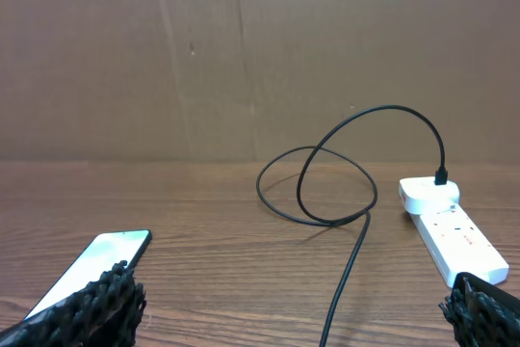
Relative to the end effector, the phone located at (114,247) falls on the left.
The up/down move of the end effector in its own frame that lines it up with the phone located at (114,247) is 7.2 inches down.
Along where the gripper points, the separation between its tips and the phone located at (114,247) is 9.8 inches.
